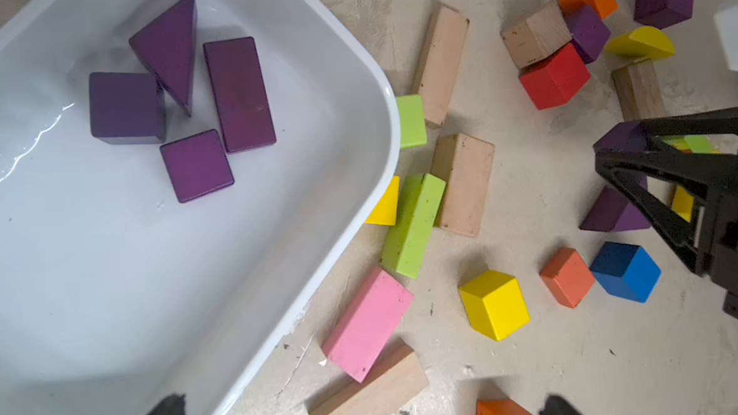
Measuring horizontal pixel position from the image's left edge, is the yellow cube at pixel (496, 308) farther from that edge than the purple cube at pixel (124, 94)?
a. no
b. yes
Answer: b
Suppose the planner flips the frame vertically. Which side, left or right, holds the purple cube at pixel (124, 94)?
a. left
b. right
Answer: a
